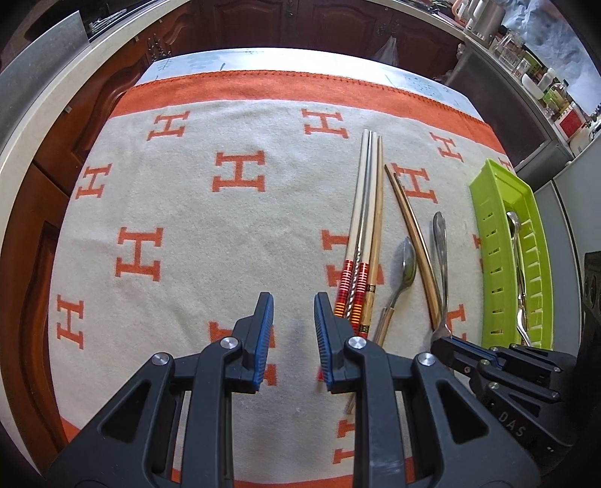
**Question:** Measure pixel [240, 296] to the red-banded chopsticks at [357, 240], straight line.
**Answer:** The distance is about 0.098 m.

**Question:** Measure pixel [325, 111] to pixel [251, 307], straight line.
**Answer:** The distance is about 0.218 m.

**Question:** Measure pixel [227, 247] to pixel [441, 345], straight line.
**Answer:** The distance is about 0.180 m.

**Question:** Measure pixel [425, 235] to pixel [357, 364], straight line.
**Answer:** The distance is about 0.164 m.

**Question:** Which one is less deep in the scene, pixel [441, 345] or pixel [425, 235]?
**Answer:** It looks like pixel [441, 345] is nearer.

